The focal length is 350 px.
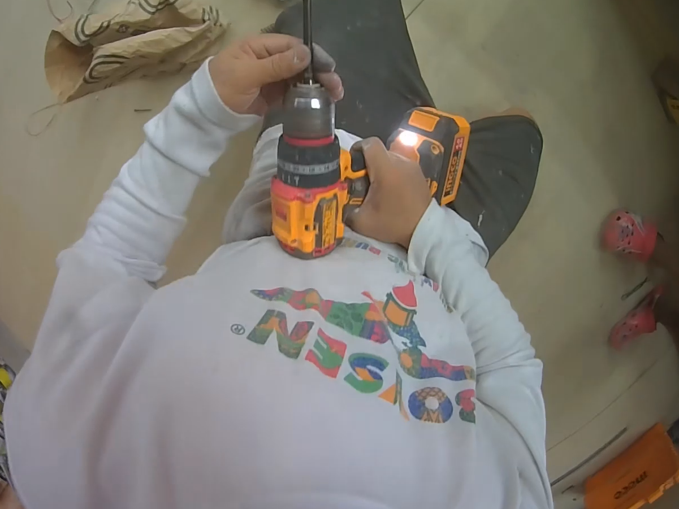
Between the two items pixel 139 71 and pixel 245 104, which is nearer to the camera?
pixel 245 104

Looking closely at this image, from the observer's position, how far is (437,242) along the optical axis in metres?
0.34

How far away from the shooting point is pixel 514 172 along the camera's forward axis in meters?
0.49

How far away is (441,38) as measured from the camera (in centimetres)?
55.3

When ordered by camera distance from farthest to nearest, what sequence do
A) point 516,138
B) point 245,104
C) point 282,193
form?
1. point 516,138
2. point 282,193
3. point 245,104

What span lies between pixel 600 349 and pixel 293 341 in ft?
3.63

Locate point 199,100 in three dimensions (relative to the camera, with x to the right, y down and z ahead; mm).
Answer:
(-105, -117, 231)

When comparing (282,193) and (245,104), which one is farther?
(282,193)

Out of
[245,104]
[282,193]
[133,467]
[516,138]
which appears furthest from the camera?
[516,138]

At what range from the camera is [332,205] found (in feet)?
0.96

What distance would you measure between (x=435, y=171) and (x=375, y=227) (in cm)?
11.2

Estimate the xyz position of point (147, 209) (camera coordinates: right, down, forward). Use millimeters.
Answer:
(-170, -38, 275)

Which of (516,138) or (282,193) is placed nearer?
(282,193)

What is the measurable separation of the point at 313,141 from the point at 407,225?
130 millimetres

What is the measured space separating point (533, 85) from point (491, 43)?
0.12 metres

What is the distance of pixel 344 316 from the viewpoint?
0.888ft

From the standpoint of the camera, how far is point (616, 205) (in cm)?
63.2

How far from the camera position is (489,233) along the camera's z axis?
47.3cm

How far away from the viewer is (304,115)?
0.25 meters

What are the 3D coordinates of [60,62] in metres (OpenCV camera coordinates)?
(-0.481, -0.335, 0.390)

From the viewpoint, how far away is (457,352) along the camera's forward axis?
31.9cm

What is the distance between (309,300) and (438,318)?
5.52 inches

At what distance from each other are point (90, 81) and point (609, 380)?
1720 mm
